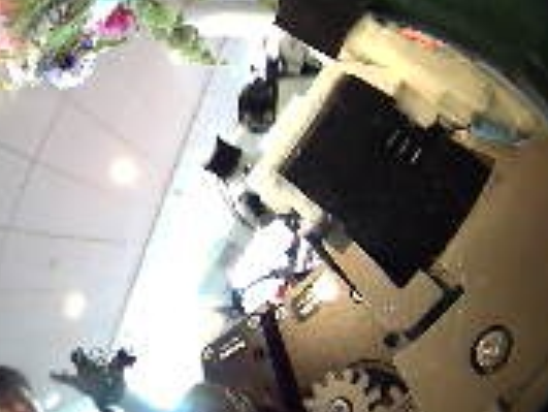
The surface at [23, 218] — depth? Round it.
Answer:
I'd estimate 1.0m.
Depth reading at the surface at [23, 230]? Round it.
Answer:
The camera is 1.1m from the surface at [23, 230].
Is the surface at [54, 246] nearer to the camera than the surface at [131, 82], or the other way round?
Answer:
The surface at [54, 246] is closer.
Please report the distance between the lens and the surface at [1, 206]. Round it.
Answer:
It's roughly 0.8m from the lens.
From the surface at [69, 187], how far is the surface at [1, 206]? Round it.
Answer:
Looks like 0.6m.
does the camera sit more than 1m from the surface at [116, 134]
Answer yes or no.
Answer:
yes
